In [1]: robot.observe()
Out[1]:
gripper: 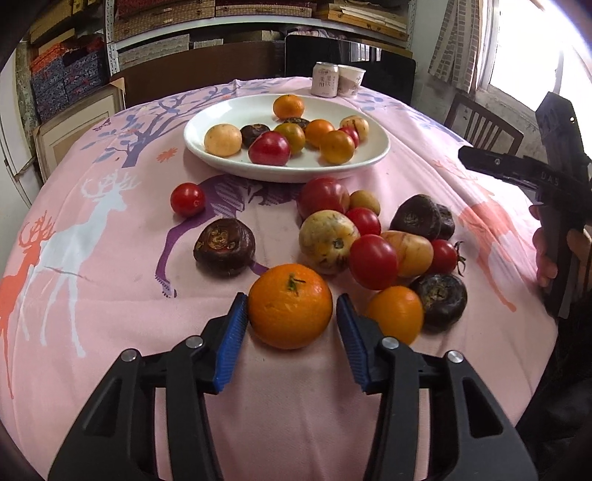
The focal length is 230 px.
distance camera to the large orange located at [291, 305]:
9.8 cm
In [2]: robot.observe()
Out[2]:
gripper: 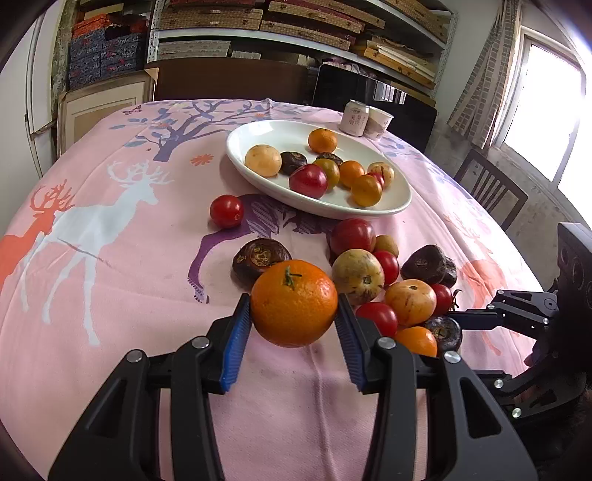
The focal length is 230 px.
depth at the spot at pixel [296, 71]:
99.5 cm
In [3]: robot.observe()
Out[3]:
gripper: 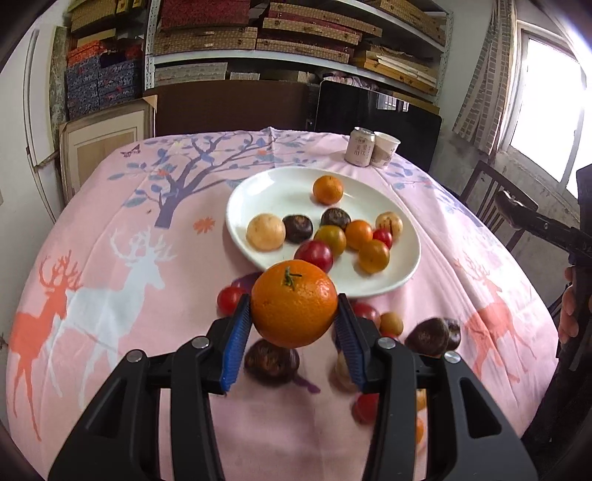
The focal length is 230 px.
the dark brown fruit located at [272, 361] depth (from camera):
15.5 cm
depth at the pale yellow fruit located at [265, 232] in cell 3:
24.2 cm
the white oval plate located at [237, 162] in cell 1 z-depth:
17.6 cm
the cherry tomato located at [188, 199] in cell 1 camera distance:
16.9 cm
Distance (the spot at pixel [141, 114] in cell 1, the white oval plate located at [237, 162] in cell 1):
44.6 cm
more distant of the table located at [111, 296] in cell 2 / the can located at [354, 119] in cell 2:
the can
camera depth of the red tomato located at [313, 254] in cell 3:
21.6 cm
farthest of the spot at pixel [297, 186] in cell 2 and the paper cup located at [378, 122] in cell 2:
the paper cup located at [378, 122] in cell 2
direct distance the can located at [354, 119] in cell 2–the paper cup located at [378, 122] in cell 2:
7.0 cm
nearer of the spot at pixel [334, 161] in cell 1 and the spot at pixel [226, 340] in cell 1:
the spot at pixel [226, 340] in cell 1
